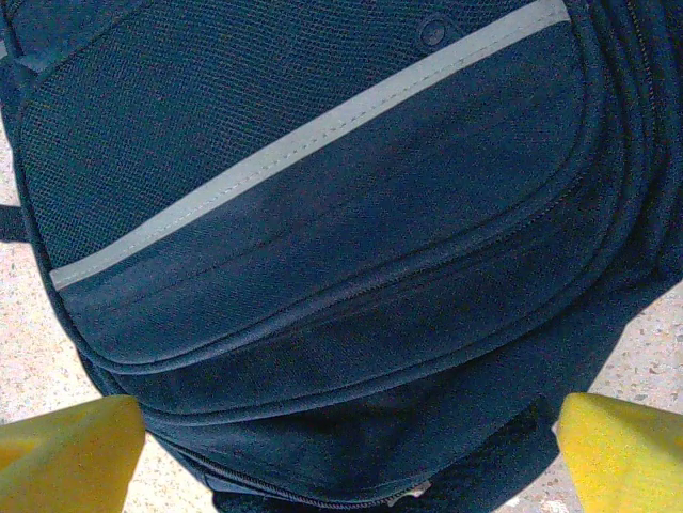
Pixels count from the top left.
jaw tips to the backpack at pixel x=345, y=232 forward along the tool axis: 0.057 m.
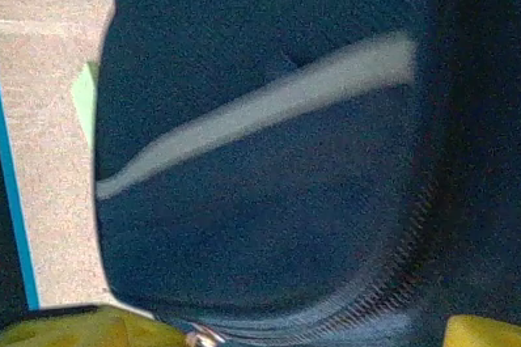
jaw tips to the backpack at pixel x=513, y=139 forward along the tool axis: 0.048 m.
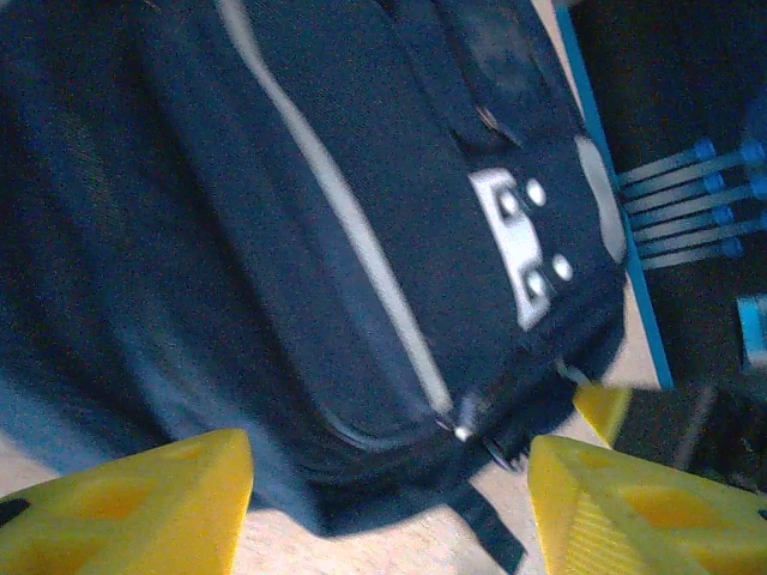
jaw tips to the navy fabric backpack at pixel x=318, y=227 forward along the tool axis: 0.144 m.
